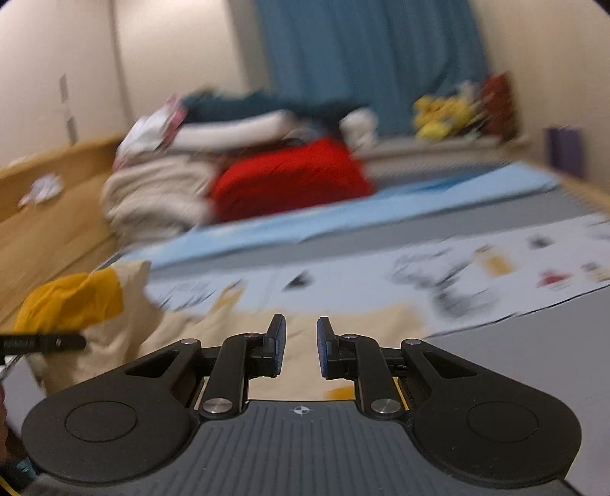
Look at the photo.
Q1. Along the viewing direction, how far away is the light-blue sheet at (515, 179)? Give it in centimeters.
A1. Around 82.6 cm.

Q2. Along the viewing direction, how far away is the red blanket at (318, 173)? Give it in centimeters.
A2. Around 92.9 cm.

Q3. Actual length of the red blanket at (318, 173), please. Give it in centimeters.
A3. 56.5 cm end to end.

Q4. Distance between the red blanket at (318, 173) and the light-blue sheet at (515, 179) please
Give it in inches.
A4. About 29.4 in, straight-line.

